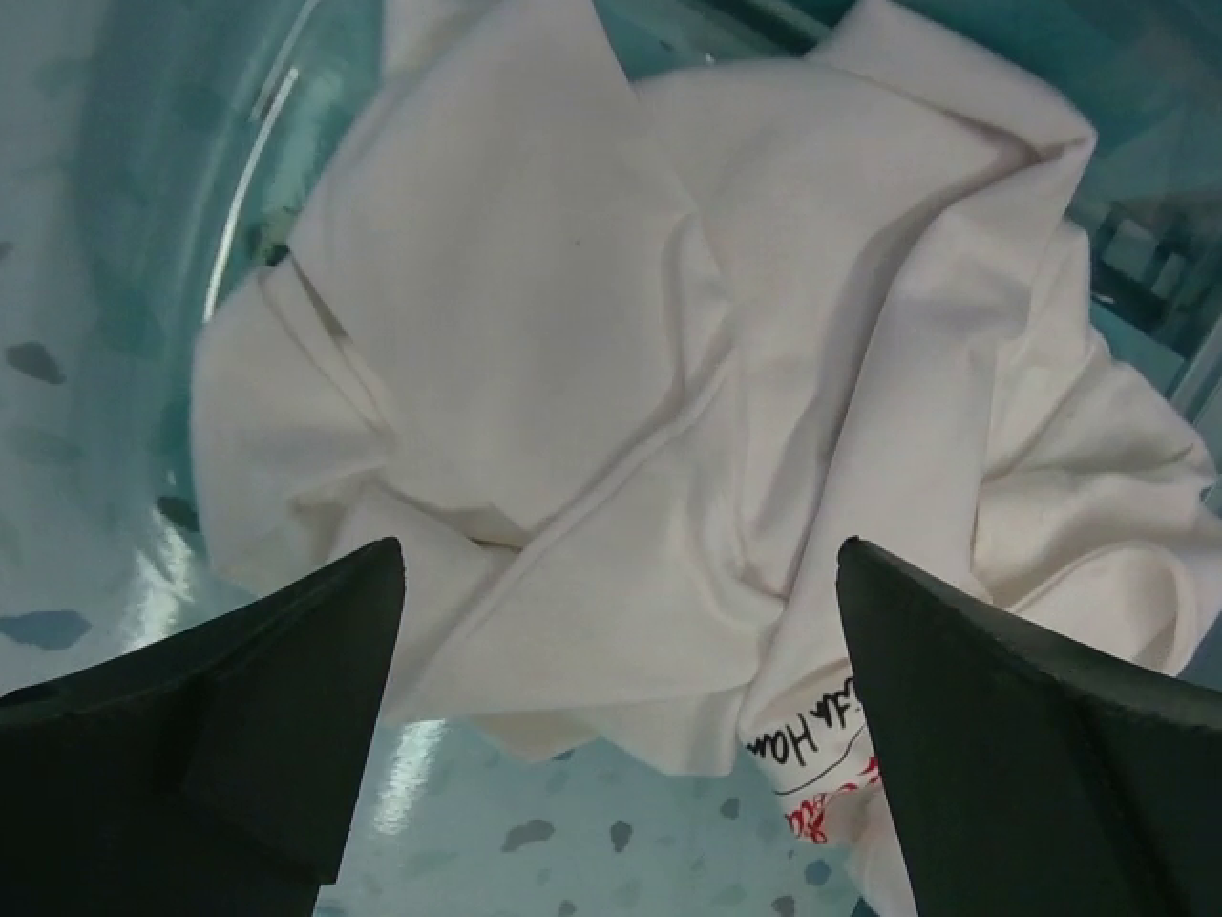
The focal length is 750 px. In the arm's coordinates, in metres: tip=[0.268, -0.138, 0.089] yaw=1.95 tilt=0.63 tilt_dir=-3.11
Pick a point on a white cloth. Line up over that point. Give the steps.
White cloth: at (596, 339)
Spot straight below the gripper: (576, 489)
Offset right in the picture: about 0.007 m
Offset up in the picture: about 0.038 m
Picture right, in the arm's axes = (cos(yaw), sin(yaw)) = (cos(1.95), sin(1.95)) = (-0.370, 0.929)
Picture up, in the arm's axes = (-sin(yaw), cos(yaw)) = (-0.929, -0.370)
Move = offset right * picture right + offset up * picture up = 0.007 * (-0.370, 0.929) + 0.038 * (-0.929, -0.370) = (-0.038, -0.008) m
Goal = tip + move = (0.268, -0.138) + (-0.038, -0.008) = (0.230, -0.146) m
Distance to move = sqrt((-0.038)^2 + (-0.008)^2) = 0.039 m
Lined up before moving (within 0.02 m)? 0.039 >= 0.02, so no
